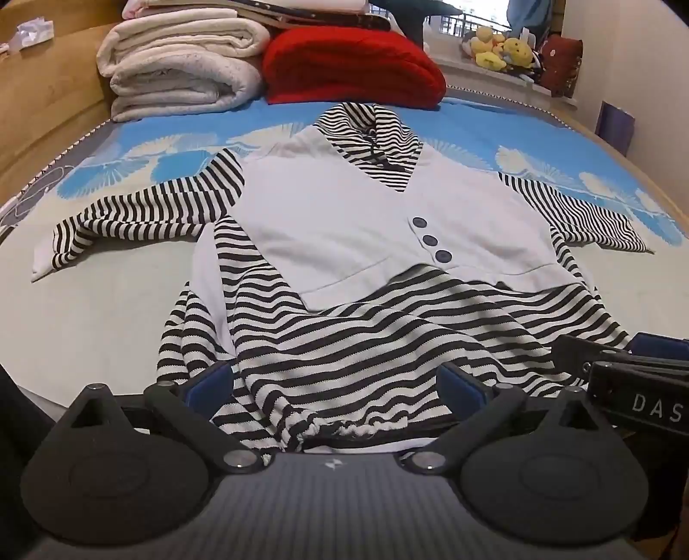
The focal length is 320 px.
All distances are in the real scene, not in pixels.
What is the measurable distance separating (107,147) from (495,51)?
69.88 inches

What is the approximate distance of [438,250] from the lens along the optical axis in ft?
1.235

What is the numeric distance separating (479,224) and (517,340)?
216mm

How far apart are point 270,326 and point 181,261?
0.572 feet

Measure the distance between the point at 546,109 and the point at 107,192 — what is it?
1942 mm

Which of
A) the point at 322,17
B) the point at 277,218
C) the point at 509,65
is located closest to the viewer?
the point at 277,218

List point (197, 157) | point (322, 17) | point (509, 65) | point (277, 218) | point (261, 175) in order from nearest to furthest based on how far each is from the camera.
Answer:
point (277, 218), point (261, 175), point (197, 157), point (322, 17), point (509, 65)

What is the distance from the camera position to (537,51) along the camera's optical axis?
118.1 centimetres

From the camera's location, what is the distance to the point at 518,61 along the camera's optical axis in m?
1.170

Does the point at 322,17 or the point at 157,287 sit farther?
the point at 322,17

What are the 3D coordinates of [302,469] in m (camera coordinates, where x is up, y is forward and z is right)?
(-0.036, 0.057, -0.007)

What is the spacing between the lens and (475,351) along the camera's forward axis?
0.264 metres

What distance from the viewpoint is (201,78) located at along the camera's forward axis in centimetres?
77.9

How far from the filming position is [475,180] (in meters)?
0.545

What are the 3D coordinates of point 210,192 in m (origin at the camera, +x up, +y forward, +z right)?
(0.147, 0.451, -0.197)

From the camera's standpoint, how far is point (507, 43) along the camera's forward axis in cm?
114.1

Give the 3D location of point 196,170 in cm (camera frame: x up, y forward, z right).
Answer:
(22.5, 54.0, -27.1)

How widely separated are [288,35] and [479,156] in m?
0.697

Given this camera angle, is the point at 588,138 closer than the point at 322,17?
No

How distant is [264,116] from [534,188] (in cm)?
69.9

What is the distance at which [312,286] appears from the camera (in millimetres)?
336

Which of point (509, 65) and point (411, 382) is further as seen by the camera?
point (509, 65)

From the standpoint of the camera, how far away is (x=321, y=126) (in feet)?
1.947
